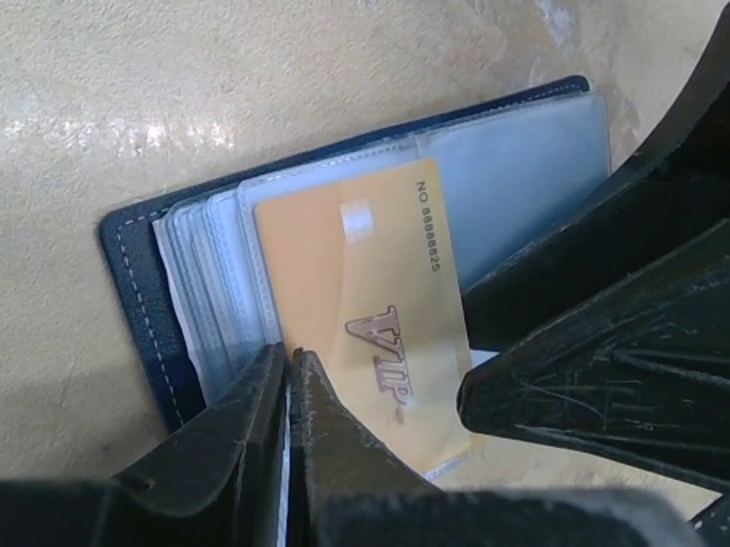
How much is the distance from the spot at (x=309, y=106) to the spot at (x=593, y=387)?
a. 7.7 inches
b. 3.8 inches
b
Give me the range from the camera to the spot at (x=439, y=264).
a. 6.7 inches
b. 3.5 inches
a
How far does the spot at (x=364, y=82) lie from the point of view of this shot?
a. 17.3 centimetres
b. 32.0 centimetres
a
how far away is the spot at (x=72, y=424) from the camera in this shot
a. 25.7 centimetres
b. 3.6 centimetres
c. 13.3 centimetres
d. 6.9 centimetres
c
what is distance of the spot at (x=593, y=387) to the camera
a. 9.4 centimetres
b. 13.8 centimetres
b
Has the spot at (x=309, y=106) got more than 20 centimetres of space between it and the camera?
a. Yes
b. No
b
